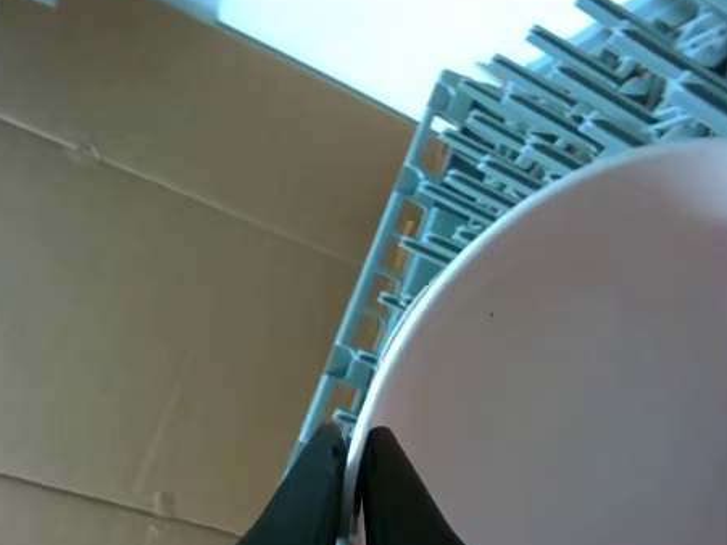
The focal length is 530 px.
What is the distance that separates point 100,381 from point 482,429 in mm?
606

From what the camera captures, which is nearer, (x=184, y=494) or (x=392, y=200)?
(x=392, y=200)

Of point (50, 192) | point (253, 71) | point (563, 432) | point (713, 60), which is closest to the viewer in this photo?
point (563, 432)

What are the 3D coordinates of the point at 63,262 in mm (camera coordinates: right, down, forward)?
(-352, -12, 605)

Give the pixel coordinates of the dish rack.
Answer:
[513,155]

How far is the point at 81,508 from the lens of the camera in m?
0.612

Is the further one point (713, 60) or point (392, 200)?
point (392, 200)

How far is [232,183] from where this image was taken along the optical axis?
2.174 feet

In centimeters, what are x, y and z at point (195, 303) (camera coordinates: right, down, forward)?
(-20.9, 3.9, 64.9)

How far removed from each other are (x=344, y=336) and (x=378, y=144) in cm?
32.3

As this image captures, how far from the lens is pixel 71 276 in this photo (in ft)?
1.994

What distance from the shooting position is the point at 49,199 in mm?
600

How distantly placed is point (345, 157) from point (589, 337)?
60.6 cm

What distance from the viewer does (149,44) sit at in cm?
63.2

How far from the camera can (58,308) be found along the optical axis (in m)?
0.604

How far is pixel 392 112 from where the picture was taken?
72.3cm

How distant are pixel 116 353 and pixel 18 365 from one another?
10.5 centimetres

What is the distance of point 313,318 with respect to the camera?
693 millimetres
